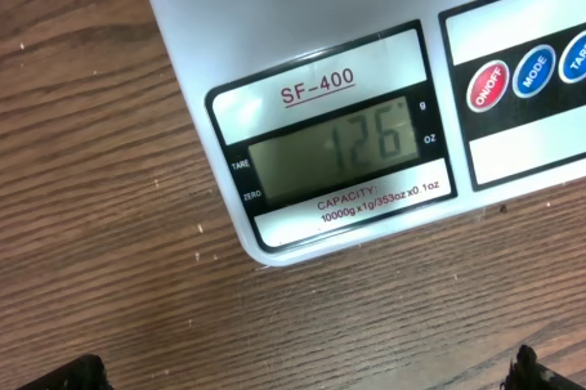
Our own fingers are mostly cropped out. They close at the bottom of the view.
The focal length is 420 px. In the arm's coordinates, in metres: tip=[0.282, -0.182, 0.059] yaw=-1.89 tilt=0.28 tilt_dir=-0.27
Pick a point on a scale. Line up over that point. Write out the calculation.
Scale: at (392, 113)
Where the gripper would land: (315, 289)
Offset right in the picture ≈ 0.024 m
Offset up in the picture ≈ 0.065 m
Picture right, in the arm's axes = (cos(yaw), sin(yaw)) = (cos(-1.89), sin(-1.89)) = (-0.314, -0.949)
Picture up, in the arm's axes = (-sin(yaw), cos(yaw)) = (0.949, -0.314)
Move = offset right * picture right + offset up * picture up = 0.024 * (-0.314, -0.949) + 0.065 * (0.949, -0.314) = (0.054, -0.043) m
New position = tip + move = (0.282, -0.182) + (0.054, -0.043) = (0.336, -0.225) m
Distance to move = sqrt(0.054^2 + (-0.043)^2) = 0.069 m
Lined up already (within 0.02 m)? 0.069 >= 0.02, so no
